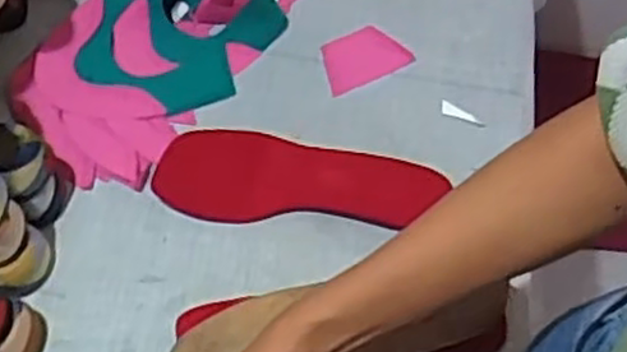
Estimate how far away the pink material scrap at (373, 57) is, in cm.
81.1
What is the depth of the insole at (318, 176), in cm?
72.5
